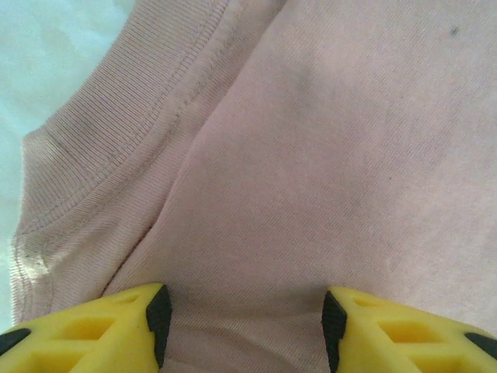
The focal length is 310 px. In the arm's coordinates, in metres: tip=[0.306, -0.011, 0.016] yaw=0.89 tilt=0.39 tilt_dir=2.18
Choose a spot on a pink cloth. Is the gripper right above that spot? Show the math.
Pink cloth: at (256, 155)
Spot straight below the gripper: (245, 300)
Gap right in the picture ~ 0.003 m
Gap up in the picture ~ 0.045 m
Picture right, in the arm's axes = (cos(yaw), sin(yaw)) = (cos(0.89), sin(0.89)) = (0.629, 0.777)
Picture up, in the arm's axes = (-sin(yaw), cos(yaw)) = (-0.777, 0.629)
Move = gap right * picture right + gap up * picture up = 0.003 * (0.629, 0.777) + 0.045 * (-0.777, 0.629) = (-0.033, 0.031) m
Goal = tip + move = (0.306, -0.011) + (-0.033, 0.031) = (0.273, 0.020) m
Distance to move = sqrt((-0.033)**2 + 0.031**2) = 0.045 m
Lined up (within 0.02 m)? 0.045 >= 0.02, so no
